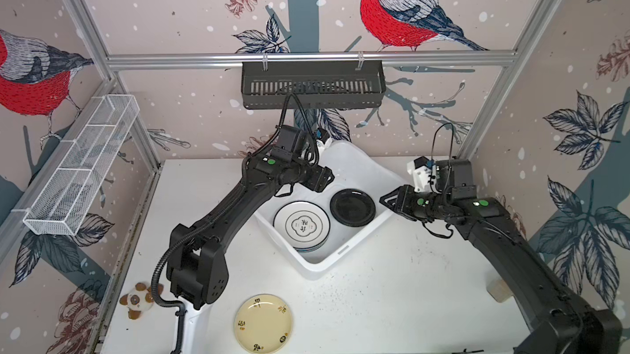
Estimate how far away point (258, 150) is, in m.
0.707
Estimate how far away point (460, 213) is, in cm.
58.2
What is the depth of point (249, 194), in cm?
60.0
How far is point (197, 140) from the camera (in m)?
1.211
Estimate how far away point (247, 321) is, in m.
0.853
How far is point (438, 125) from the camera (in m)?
1.169
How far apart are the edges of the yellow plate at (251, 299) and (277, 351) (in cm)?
14.7
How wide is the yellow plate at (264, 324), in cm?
15.6
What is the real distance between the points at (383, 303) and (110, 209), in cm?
86.5
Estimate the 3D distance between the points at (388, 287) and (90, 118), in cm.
92.8
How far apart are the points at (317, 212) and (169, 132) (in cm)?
61.4
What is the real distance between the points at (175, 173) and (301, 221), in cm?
54.6
